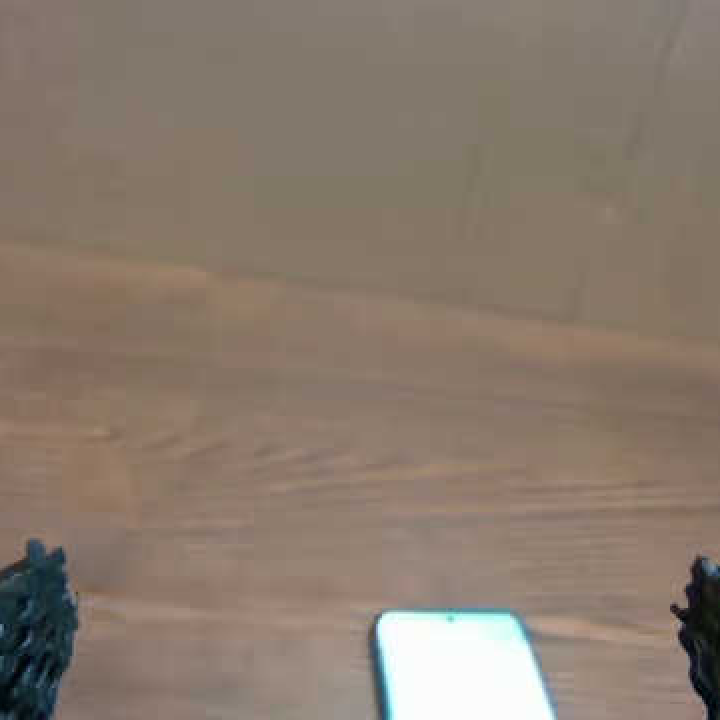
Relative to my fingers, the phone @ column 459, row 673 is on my right.
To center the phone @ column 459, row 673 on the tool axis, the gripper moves 3.4 cm to the right and 18.3 cm down.
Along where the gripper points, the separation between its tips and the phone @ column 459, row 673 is 13.1 cm.
